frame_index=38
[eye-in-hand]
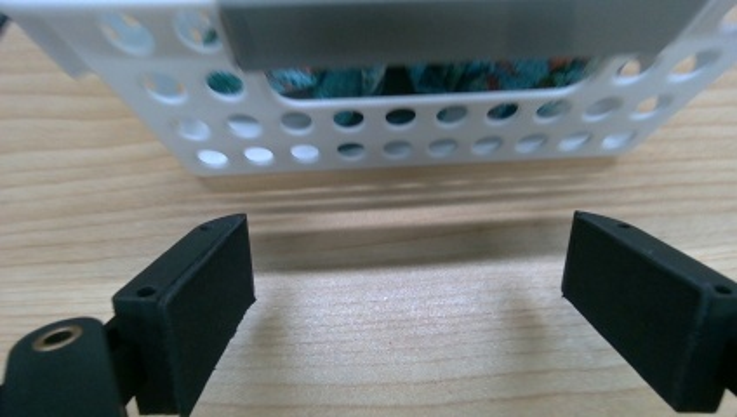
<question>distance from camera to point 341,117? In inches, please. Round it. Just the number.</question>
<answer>4</answer>
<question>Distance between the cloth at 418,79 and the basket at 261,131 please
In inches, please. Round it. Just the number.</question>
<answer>2</answer>
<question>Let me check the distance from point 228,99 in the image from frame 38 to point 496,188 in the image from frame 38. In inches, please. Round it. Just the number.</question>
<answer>3</answer>
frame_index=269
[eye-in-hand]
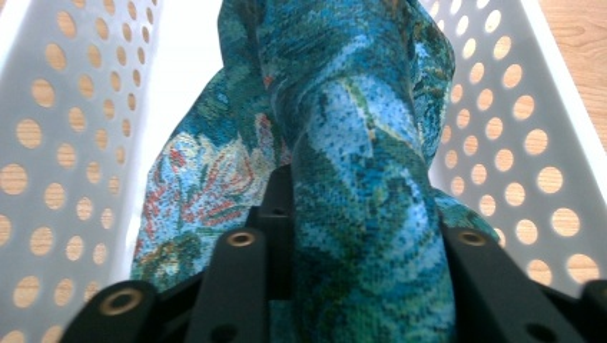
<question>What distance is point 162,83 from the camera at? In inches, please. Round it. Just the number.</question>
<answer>7</answer>
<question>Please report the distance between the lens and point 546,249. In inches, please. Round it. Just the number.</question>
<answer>4</answer>
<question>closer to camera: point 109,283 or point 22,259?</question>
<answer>point 22,259</answer>
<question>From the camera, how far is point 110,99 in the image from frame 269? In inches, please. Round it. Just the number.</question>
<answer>5</answer>
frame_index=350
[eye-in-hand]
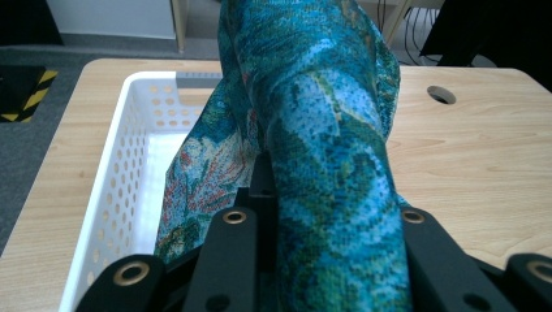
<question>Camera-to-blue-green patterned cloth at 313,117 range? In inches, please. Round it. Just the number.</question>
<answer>3</answer>
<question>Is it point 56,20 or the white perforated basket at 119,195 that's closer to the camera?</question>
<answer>white perforated basket at 119,195</answer>
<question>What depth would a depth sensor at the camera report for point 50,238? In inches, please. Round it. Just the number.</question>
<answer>9</answer>
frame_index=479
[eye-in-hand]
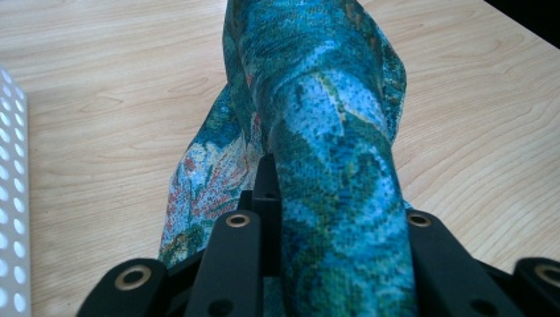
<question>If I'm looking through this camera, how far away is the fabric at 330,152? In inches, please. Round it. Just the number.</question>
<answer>3</answer>
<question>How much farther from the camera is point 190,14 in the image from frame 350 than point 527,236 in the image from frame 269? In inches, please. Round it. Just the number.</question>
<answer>60</answer>
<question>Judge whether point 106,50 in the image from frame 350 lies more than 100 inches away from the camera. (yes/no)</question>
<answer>No.</answer>
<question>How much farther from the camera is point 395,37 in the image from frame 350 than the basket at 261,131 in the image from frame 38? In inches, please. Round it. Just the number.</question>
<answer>61</answer>
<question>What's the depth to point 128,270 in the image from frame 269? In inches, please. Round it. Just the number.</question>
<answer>5</answer>
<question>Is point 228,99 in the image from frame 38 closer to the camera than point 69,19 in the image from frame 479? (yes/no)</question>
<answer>Yes.</answer>
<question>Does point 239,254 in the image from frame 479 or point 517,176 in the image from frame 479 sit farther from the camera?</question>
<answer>point 517,176 in the image from frame 479</answer>
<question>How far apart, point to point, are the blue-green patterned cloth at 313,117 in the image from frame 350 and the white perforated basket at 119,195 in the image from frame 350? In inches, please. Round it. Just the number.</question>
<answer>8</answer>
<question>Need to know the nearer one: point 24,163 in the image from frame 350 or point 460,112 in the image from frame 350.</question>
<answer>point 460,112 in the image from frame 350</answer>
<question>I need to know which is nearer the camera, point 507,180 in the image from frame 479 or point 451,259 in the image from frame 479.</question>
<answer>point 451,259 in the image from frame 479</answer>
